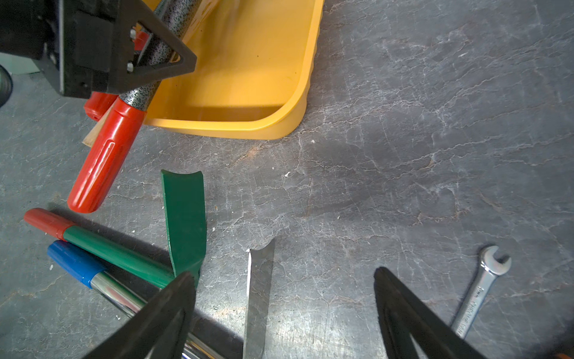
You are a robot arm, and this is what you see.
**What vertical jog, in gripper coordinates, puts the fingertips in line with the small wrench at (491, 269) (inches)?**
2.2 in down.

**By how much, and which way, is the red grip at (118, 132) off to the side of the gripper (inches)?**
6.0 in left.

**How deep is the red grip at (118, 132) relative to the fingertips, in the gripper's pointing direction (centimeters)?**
Approx. 11.6 cm.

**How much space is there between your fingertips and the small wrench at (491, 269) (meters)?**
Approx. 0.192 m.

